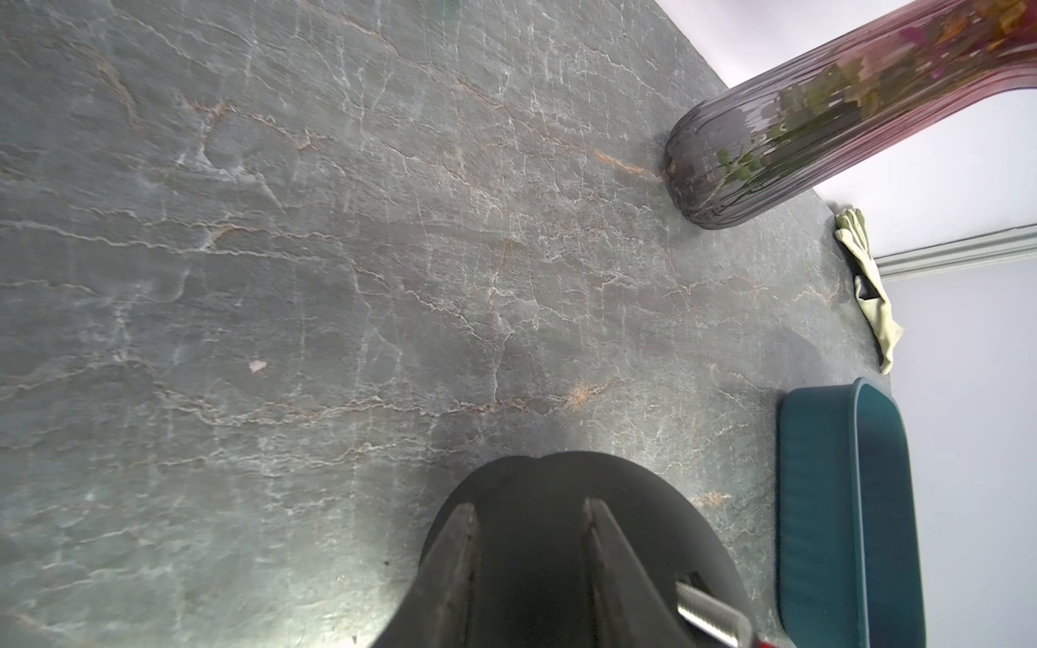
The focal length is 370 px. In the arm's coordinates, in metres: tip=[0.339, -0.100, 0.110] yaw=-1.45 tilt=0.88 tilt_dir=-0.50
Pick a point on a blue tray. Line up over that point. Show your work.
Blue tray: pixel (848, 536)
Going straight down, the gripper lands at: (408, 471)
Offset right in the image ≈ 0.338 m
Offset up in the image ≈ -0.070 m
Image right, in the arm's axes = (cos(yaw), sin(yaw)) = (cos(-1.45), sin(-1.45)) = (0.121, -0.993)
Image up, in the arm's axes = (-sin(yaw), cos(yaw)) = (0.993, 0.121)
Move = offset right * image right + offset up * image up = 0.338 * (0.121, -0.993) + (-0.070) * (0.993, 0.121) = (-0.029, -0.344) m
Target = tip + move = (0.339, -0.100) + (-0.029, -0.344) = (0.310, -0.444) m
Distance to move = sqrt((-0.029)^2 + (-0.344)^2) = 0.345 m
Already lined up (within 0.02 m)? 0.345 >= 0.02, so no
